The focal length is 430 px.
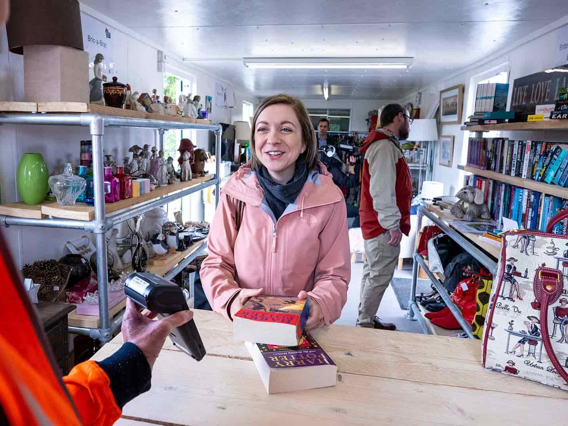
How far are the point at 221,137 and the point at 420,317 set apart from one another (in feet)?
14.3

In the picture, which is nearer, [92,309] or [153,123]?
[92,309]

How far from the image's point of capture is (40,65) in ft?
6.59

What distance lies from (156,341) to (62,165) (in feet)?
8.18

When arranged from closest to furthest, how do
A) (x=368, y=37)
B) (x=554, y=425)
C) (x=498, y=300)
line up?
(x=554, y=425)
(x=498, y=300)
(x=368, y=37)

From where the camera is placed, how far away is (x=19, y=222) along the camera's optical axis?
84.1 inches

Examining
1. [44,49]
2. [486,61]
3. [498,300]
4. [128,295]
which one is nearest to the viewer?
[128,295]

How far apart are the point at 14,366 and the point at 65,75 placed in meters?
2.15

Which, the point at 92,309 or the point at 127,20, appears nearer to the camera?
the point at 92,309

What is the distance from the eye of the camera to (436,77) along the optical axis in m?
6.55

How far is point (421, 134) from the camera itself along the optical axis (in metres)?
6.61

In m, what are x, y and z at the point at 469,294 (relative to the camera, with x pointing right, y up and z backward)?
(1.20, -0.53, -2.93)

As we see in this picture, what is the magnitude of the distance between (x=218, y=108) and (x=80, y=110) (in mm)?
5360

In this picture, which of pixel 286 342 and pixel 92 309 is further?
pixel 92 309

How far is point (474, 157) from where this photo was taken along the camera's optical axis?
412 cm

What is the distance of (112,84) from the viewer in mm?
2455

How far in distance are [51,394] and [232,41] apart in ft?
13.9

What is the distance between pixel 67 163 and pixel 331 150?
3636mm

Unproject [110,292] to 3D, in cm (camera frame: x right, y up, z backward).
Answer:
(-109, -50, -261)

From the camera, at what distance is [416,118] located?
8101 millimetres

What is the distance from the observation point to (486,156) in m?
3.80

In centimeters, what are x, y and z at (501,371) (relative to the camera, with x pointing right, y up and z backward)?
(55, -40, -115)

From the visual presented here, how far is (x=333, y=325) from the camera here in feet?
4.52
